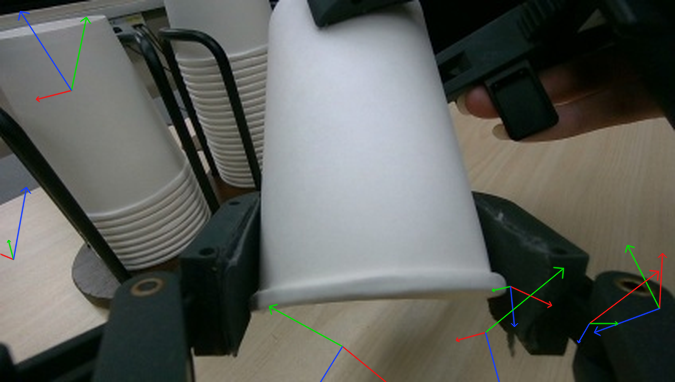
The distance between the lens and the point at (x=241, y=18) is 20.9 centimetres.
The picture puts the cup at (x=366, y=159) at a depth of 6.8 centimetres.
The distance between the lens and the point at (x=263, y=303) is 6.9 centimetres.
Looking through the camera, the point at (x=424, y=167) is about 6.9 centimetres away.
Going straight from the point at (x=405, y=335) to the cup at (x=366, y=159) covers 12.9 centimetres.
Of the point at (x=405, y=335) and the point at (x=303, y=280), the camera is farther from the point at (x=405, y=335).
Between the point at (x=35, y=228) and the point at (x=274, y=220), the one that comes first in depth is the point at (x=274, y=220).
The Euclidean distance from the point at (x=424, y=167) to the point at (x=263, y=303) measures 4.2 centimetres.
